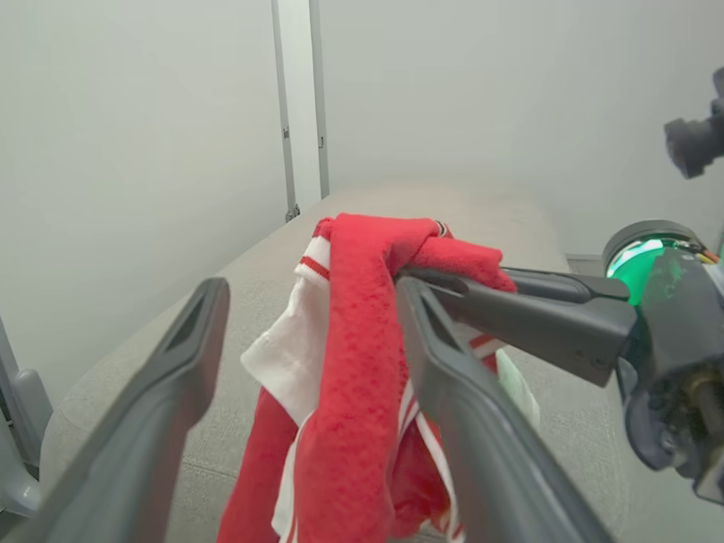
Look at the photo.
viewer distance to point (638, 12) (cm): 108.1
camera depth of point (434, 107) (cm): 126.9
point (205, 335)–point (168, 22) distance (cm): 102.1
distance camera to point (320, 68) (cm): 128.5
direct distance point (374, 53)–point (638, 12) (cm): 66.0
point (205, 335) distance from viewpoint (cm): 8.7
